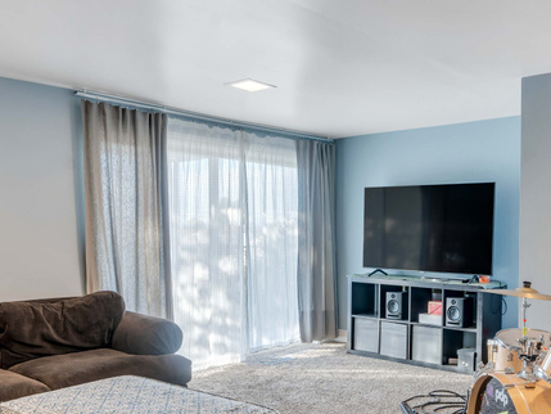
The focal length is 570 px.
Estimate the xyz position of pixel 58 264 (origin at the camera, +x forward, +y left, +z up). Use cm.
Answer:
(452, 156, -45)

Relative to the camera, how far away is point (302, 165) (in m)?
6.34

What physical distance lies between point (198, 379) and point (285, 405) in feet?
3.71

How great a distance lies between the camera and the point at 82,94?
4.65m

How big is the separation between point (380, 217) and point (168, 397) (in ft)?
11.9

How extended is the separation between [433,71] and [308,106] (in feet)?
4.70

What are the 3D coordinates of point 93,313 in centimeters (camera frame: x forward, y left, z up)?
(425, 125, -77)

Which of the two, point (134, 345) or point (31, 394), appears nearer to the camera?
point (31, 394)

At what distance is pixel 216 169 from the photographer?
5.59 meters

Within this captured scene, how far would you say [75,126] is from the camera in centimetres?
468

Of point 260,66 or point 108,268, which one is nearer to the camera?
point 260,66

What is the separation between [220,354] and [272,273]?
104cm

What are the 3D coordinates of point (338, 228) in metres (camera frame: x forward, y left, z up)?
(6.66, -0.78, -0.27)

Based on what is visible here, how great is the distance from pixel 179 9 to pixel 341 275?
4283mm

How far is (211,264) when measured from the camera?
5.48 meters

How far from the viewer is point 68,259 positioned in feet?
15.0

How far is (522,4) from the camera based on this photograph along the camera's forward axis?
2.56m

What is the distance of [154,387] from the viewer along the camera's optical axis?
2.93 m

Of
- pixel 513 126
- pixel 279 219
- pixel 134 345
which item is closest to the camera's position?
pixel 134 345

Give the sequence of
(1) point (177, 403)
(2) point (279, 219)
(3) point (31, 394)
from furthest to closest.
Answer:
(2) point (279, 219) > (3) point (31, 394) > (1) point (177, 403)

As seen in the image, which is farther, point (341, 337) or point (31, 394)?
point (341, 337)

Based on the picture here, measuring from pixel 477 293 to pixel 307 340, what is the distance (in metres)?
2.19

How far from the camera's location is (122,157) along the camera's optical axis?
4843mm
